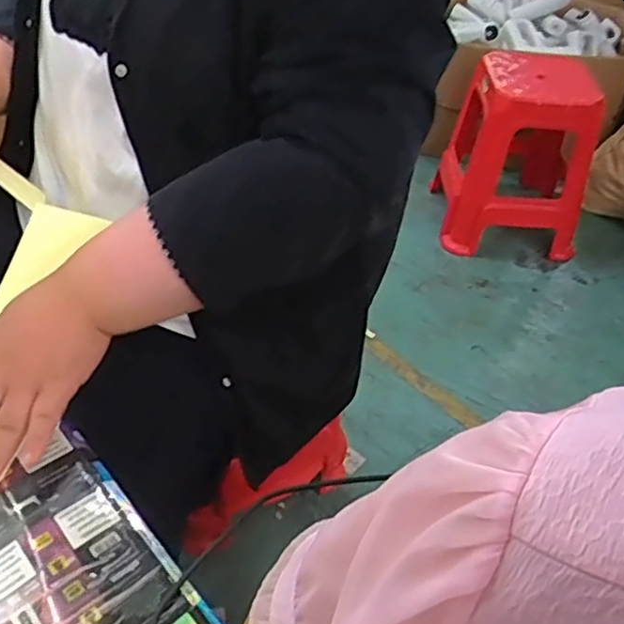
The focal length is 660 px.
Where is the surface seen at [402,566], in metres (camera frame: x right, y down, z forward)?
(0.031, 0.088, 0.230)

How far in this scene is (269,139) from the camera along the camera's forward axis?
1.817 feet

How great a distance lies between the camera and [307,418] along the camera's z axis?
2.713ft

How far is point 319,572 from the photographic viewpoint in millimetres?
327

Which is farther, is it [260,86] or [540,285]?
[540,285]

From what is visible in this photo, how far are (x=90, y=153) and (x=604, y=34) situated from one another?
1.506m

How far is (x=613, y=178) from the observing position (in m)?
1.736

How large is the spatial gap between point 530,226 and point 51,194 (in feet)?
4.140

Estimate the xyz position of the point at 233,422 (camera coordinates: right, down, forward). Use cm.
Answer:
(-9.2, 13.0, 78.3)

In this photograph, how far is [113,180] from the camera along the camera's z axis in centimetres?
73.8

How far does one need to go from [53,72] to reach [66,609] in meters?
0.565

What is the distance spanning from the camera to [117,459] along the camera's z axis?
2.554ft

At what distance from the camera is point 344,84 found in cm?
53.1

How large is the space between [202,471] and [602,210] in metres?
1.452

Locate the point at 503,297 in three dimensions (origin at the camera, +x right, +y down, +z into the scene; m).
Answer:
(0.482, -0.037, 1.665)

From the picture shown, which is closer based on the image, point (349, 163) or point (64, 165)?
point (349, 163)

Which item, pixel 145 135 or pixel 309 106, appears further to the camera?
pixel 145 135

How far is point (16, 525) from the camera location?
0.505 meters

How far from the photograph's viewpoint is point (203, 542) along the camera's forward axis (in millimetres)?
1234

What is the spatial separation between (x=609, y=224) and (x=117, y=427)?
1529mm

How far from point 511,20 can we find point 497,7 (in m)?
0.073

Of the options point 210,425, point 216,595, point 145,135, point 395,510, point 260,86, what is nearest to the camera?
point 395,510

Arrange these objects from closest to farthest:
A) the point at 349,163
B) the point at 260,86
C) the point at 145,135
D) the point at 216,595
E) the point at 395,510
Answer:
1. the point at 395,510
2. the point at 349,163
3. the point at 260,86
4. the point at 145,135
5. the point at 216,595
